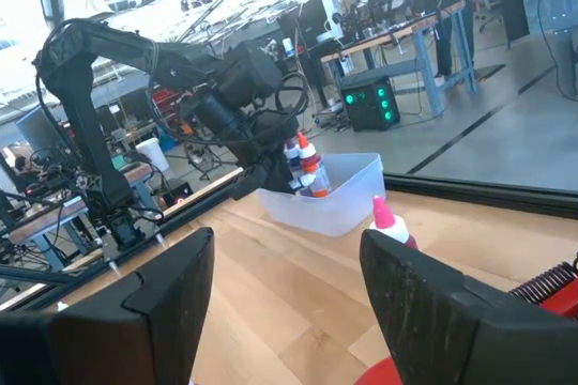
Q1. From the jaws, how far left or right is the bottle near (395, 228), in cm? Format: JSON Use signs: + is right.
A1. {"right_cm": 9.7}

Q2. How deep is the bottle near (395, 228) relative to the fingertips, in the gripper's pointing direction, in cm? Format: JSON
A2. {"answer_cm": 14.3}

